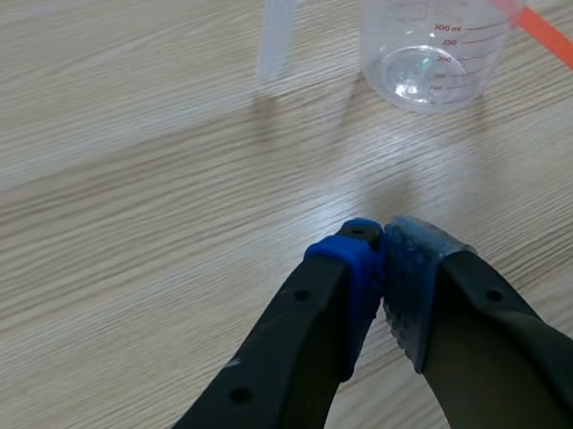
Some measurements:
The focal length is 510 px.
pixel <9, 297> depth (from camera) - 235 mm
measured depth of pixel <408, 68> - 254 mm
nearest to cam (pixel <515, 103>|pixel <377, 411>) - pixel <377, 411>
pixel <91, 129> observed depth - 291 mm
